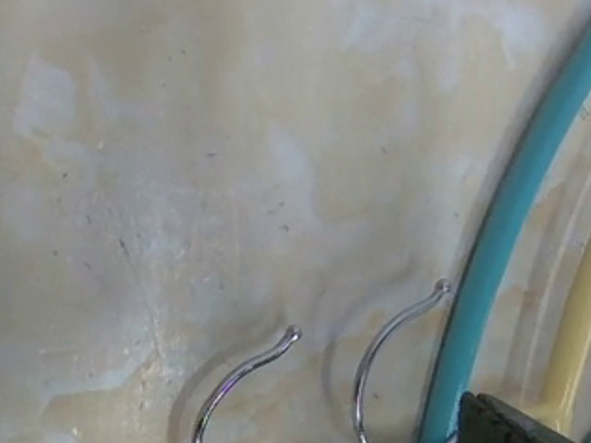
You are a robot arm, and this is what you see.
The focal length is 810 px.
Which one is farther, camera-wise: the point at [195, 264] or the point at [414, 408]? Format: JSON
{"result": "point at [414, 408]"}

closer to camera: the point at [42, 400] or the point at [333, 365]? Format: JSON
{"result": "point at [42, 400]"}

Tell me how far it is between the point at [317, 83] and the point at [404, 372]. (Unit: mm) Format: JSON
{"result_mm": 89}

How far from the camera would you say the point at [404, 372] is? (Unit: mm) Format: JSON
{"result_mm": 243}

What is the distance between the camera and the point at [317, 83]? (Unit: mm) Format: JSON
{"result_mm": 218}

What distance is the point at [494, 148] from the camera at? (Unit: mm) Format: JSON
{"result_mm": 254}

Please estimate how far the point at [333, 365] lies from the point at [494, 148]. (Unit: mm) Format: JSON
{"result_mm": 83}

